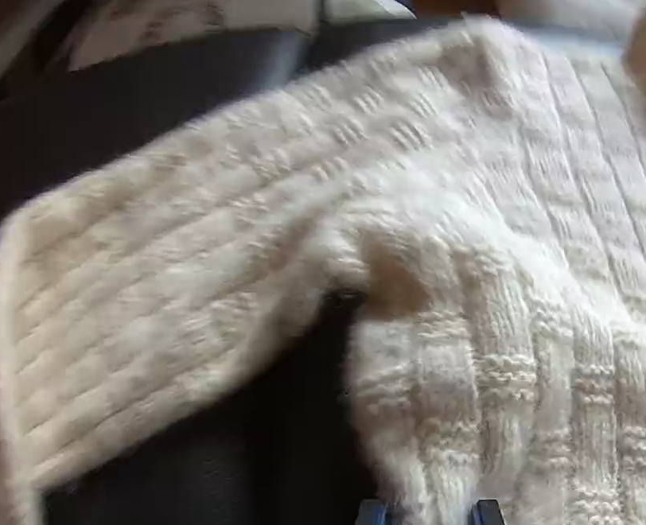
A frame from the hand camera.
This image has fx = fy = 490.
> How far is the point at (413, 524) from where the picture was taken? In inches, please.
4.0 inches.
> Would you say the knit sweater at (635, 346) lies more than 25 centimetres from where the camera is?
No.
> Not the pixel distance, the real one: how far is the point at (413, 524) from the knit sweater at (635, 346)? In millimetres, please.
88 millimetres.
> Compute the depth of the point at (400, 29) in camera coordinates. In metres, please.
0.277 metres.
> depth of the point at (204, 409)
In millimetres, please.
162 millimetres.
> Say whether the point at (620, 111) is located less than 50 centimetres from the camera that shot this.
Yes.
